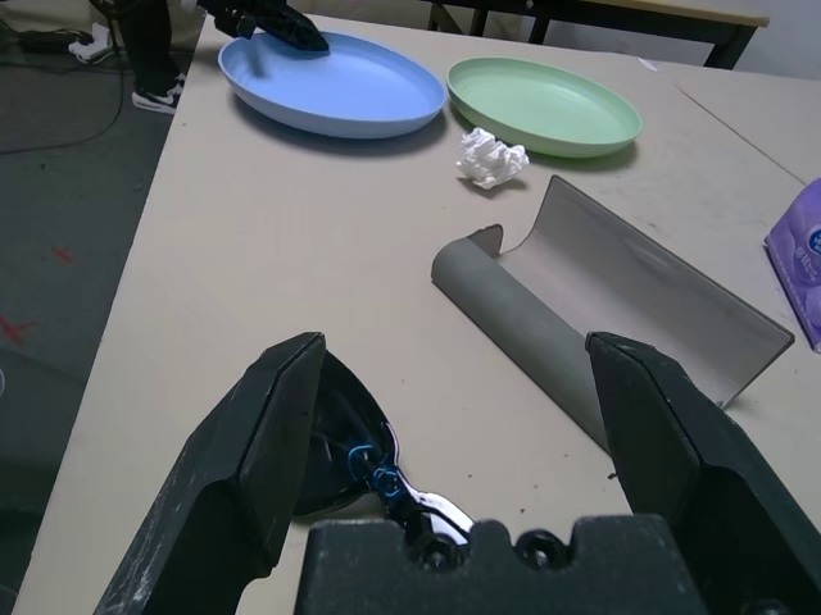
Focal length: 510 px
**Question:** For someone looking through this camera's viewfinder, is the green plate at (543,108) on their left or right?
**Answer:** right

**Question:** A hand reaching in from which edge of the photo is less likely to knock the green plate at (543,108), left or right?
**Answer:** left

